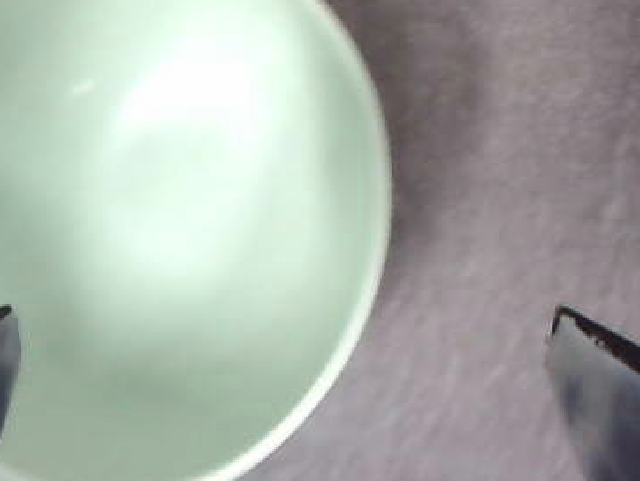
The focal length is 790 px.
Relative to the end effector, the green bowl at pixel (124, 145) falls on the left.
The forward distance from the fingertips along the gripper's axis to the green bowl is 11.7 cm.
